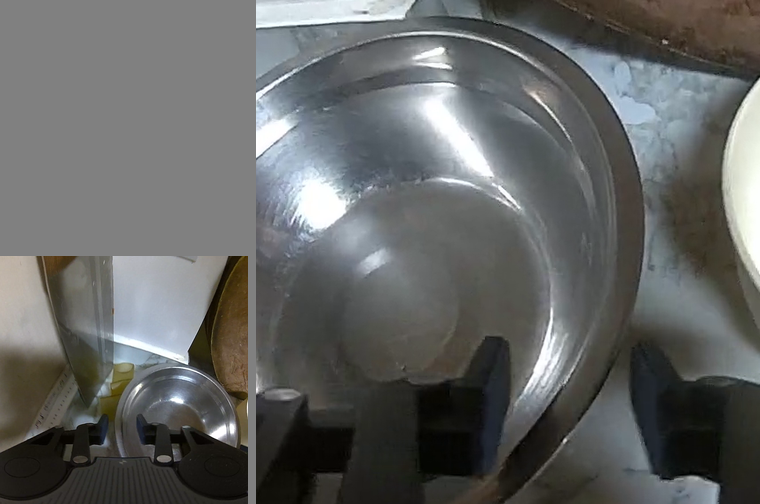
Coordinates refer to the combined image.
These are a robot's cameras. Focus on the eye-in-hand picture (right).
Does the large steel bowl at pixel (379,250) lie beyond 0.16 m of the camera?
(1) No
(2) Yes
(2) Yes

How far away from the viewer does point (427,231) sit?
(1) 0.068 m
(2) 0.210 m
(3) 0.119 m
(2) 0.210 m

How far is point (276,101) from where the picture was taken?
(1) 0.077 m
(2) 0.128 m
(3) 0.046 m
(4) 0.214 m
(4) 0.214 m

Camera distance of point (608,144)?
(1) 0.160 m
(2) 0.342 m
(1) 0.160 m

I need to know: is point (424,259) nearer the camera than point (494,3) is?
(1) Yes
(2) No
(1) Yes

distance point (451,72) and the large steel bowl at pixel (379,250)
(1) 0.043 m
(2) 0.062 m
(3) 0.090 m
(2) 0.062 m

